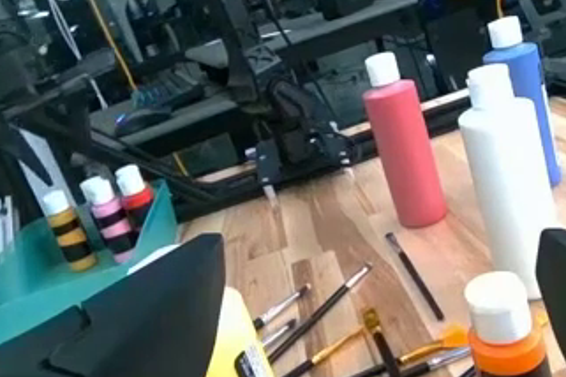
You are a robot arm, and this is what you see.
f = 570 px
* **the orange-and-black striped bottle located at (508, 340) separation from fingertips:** 16.6cm
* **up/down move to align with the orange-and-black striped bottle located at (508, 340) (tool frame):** 10.8cm down
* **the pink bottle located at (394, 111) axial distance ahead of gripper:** 40.0cm
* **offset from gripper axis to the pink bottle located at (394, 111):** 3.8cm to the right and 8.9cm down
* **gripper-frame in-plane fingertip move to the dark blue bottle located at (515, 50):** 14.7cm to the right and 3.7cm down
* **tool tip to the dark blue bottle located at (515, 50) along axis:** 41.9cm
